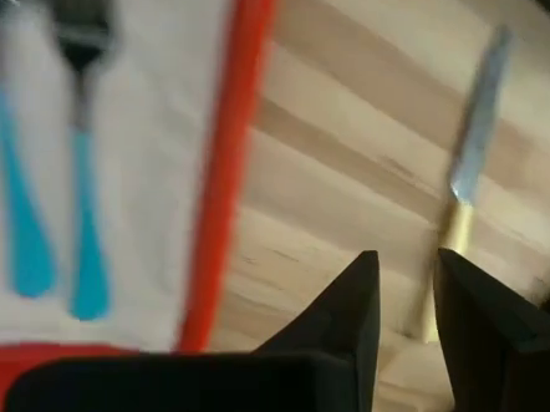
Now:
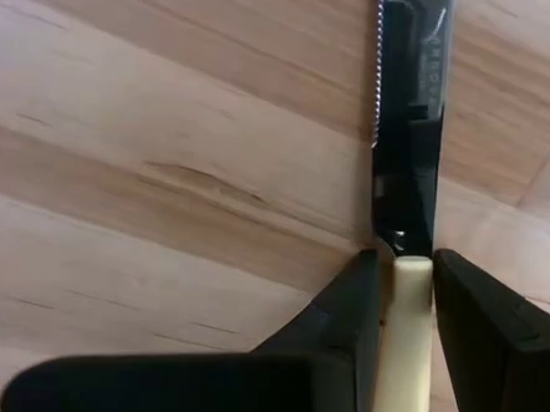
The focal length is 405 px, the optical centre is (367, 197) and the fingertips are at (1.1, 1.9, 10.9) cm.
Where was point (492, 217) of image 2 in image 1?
[494, 190]
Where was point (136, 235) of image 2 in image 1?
[365, 185]
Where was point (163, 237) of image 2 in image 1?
[374, 186]
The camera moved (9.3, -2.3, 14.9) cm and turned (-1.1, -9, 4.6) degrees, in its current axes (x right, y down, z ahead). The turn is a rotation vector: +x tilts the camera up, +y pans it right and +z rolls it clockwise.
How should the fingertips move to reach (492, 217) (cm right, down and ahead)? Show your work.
Match in image 1: (494, 190)
Lens distortion: small
Without the rotation = (494, 190) rotated by (1.1, 9, -4.6) degrees = (567, 168)
Disparity in x = 567 − 492 = 75 px
Pixels from centre = 567 − 367 = 200 px
Depth = (focal length × move right − pixels from centre × move ahead) / disparity = (405 × 9.3 − 200 × 14.9) / 75 = (3766.5 − 2980) / 75 = 786.5 / 75 = 10.5 cm
Right of the camera = (x − centre x) × depth / focal length = (492 − 367) × 10.5 / 405 = 3.2 cm
Down from the camera = (y − centre y) × depth / focal length = (217 − 197) × 10.5 / 405 = 0.5 cm
Offset = (right, down, depth) − fingertips = (3.2, 0.5, 10.5) − (1.1, 1.9, 10.9) = (2.1, -1.4, -0.4) cm
Between the fingers? maybe
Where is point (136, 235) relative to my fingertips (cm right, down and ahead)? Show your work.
Match in image 1: (365, 185)
Lens distortion: small
Without the rotation = (365, 185) rotated by (1.1, 9, -4.6) degrees = (428, 175)
Disparity in x = 428 − 136 = 292 px
Pixels from centre = 428 − 367 = 61 px
Depth = (focal length × move right − pixels from centre × move ahead) / disparity = (405 × 9.3 − 61 × 14.9) / 292 = (3766.5 − 908.9) / 292 = 2857.6 / 292 = 9.8 cm
Right of the camera = (x − centre x) × depth / focal length = (136 − 367) × 9.8 / 405 = -5.6 cm
Down from the camera = (y − centre y) × depth / focal length = (235 − 197) × 9.8 / 405 = 0.9 cm
Offset = (right, down, depth) − fingertips = (-5.6, 0.9, 9.8) − (1.1, 1.9, 10.9) = (-6.7, -1.0, -1.1) cm
Between the fingers? no
